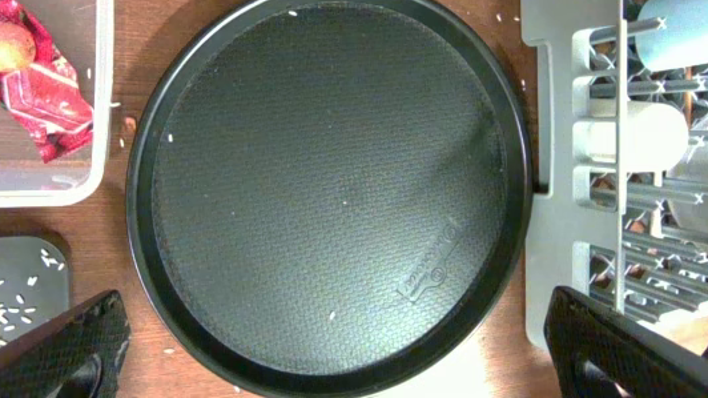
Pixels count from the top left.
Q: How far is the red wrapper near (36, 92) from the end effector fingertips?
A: approx 29.7 centimeters
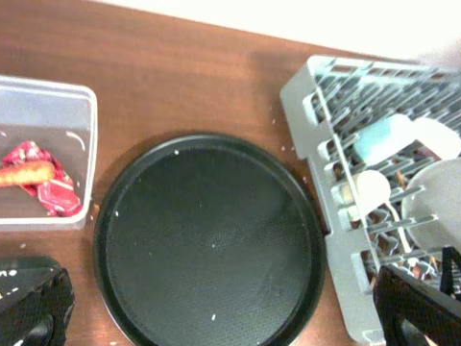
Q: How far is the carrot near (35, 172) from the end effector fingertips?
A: approx 41.3 centimeters
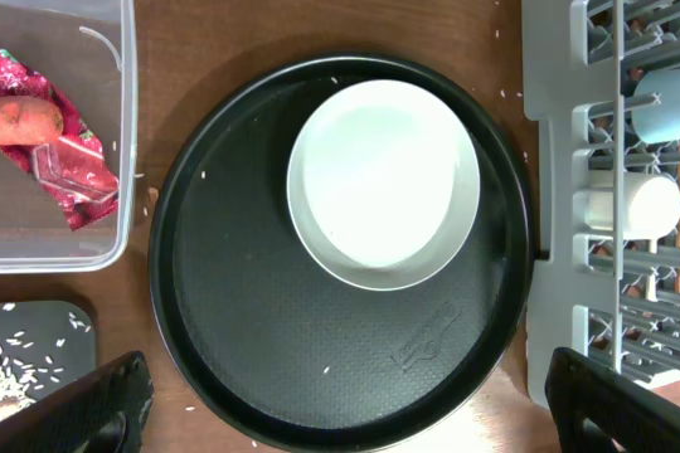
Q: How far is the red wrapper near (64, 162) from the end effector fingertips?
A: approx 29.7 centimeters
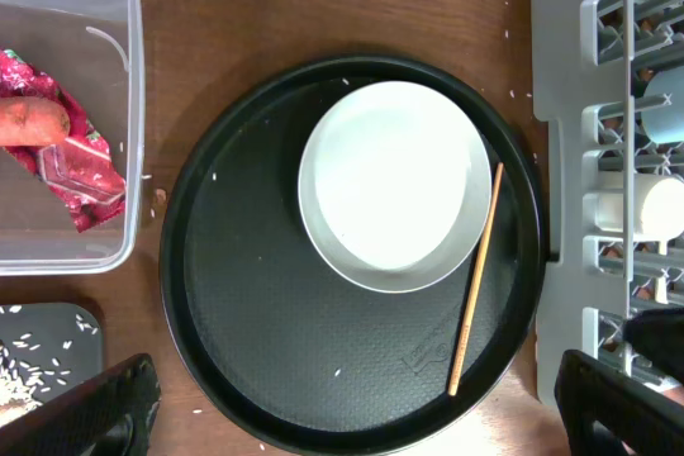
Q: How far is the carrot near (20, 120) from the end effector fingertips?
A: approx 29.5 centimeters
